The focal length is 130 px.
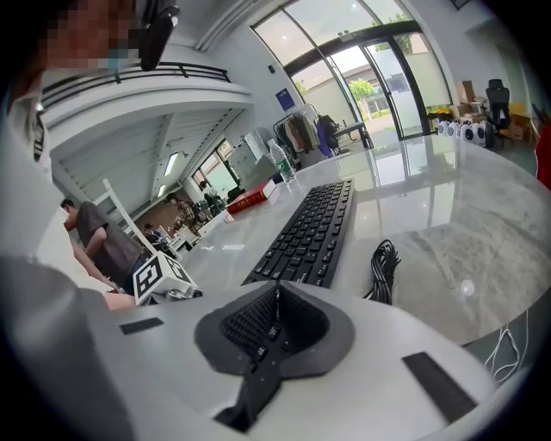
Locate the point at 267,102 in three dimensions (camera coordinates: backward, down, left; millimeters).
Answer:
(-2465, -2753, 223)

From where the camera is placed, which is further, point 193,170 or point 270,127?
point 193,170

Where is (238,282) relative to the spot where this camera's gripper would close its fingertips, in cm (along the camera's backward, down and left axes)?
(-10.7, 6.1, 6.2)

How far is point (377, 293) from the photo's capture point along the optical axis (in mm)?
96

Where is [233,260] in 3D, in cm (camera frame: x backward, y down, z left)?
(-29.0, 9.8, 10.1)

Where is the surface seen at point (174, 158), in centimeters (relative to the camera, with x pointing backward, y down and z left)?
(-260.5, -152.1, 258.6)

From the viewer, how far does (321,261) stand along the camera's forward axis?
0.156 meters

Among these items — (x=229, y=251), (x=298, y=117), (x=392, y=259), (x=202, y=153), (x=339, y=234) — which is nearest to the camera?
(x=392, y=259)

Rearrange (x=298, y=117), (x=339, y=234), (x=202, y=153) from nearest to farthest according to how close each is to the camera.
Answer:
(x=339, y=234) → (x=298, y=117) → (x=202, y=153)

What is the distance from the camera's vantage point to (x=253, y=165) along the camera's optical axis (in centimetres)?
326.7

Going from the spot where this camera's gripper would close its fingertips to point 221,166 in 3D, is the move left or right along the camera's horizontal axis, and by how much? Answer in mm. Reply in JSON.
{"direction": "left", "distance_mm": 1969}

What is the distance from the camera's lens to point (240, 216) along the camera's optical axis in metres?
0.596

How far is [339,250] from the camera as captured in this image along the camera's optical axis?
157 mm

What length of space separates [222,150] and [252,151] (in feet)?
5.600

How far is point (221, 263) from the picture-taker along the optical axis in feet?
1.005

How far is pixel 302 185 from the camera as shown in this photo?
50.0cm

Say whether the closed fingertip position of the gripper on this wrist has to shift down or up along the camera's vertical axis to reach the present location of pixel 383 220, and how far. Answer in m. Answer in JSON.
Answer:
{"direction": "up", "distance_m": 0.050}

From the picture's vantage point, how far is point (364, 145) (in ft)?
7.604

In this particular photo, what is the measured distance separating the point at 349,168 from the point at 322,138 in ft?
8.119

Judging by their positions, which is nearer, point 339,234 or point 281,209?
point 339,234

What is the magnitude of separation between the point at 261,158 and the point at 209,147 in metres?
2.447

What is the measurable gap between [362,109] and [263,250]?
11.585 ft

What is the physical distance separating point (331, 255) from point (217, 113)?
156.97 inches

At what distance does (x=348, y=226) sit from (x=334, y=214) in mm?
36

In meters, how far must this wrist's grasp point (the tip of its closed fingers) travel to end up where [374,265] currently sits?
0.113

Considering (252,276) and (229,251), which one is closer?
(252,276)

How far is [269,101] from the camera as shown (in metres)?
2.422
